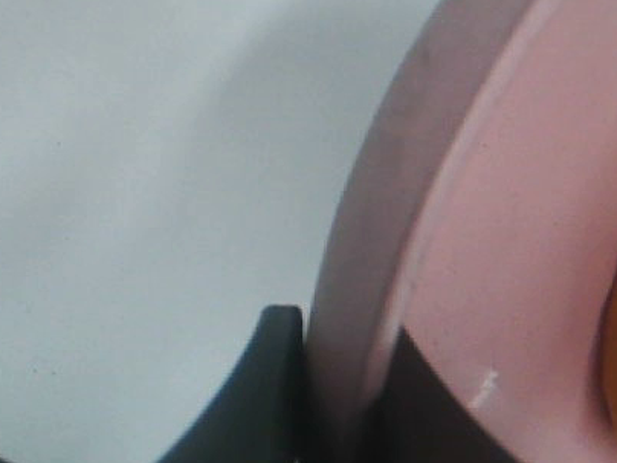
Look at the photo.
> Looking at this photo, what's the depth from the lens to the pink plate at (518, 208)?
about 0.130 meters
